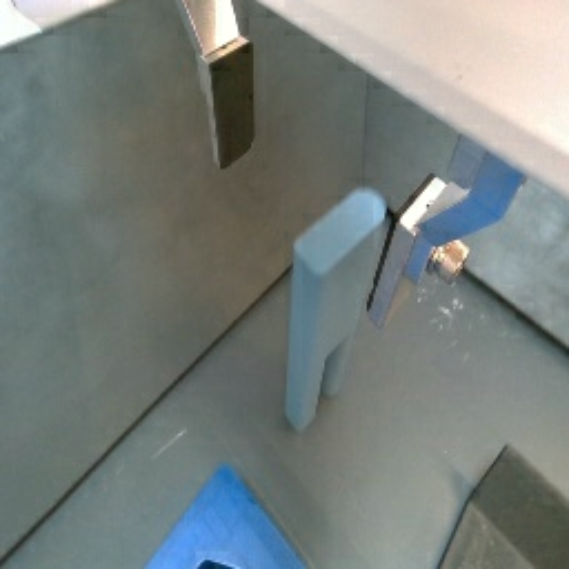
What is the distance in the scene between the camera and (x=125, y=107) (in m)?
0.260

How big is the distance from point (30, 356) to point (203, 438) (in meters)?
0.128

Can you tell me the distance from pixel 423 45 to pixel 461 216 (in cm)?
3.5

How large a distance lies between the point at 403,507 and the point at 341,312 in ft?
0.437

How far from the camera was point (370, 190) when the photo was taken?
39.1cm

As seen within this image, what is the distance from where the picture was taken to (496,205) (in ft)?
0.271

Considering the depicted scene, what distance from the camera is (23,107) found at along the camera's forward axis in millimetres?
227

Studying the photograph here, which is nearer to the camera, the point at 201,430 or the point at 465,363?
the point at 201,430

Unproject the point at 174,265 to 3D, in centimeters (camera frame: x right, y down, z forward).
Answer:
(-8.4, -1.3, 28.3)

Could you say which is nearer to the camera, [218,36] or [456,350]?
[218,36]

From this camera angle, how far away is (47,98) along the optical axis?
234 millimetres

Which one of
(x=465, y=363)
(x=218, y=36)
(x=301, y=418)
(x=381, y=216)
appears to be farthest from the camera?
(x=465, y=363)

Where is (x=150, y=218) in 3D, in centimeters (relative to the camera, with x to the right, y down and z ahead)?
(-10.0, -4.0, 27.2)

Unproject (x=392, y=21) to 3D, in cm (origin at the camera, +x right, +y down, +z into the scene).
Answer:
(2.4, -4.2, 7.2)

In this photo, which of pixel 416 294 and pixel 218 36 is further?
pixel 416 294

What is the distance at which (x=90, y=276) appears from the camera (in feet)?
0.821

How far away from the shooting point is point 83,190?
0.809ft

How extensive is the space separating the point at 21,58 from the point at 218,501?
0.248m

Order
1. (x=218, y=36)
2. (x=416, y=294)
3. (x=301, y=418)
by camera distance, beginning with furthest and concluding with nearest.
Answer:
1. (x=416, y=294)
2. (x=301, y=418)
3. (x=218, y=36)

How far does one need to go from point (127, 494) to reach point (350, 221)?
21.6cm

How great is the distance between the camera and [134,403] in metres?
0.270

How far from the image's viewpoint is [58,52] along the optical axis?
9.33 inches

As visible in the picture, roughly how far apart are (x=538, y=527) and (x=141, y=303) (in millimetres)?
301
